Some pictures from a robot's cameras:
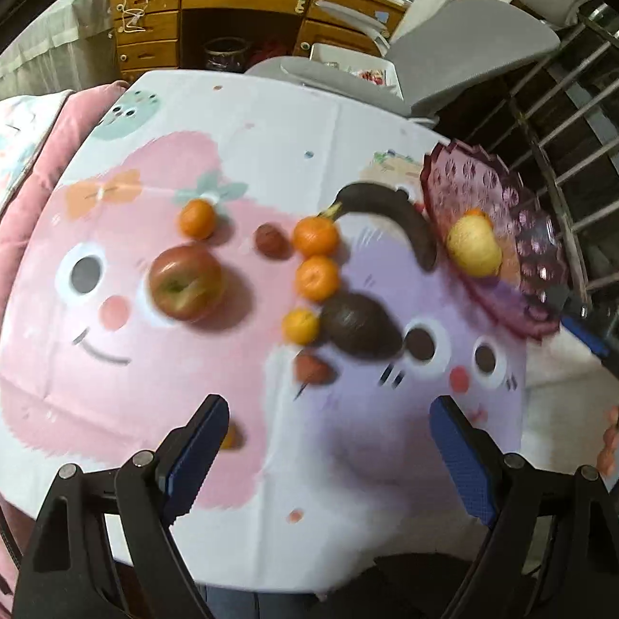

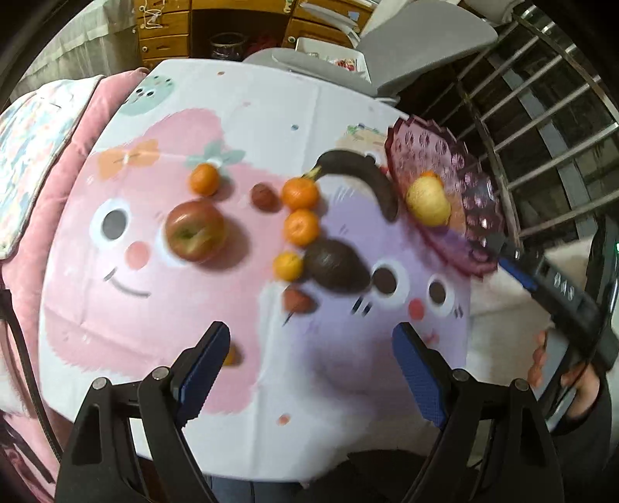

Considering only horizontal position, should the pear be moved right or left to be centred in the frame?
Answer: left
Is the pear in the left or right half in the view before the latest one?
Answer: right
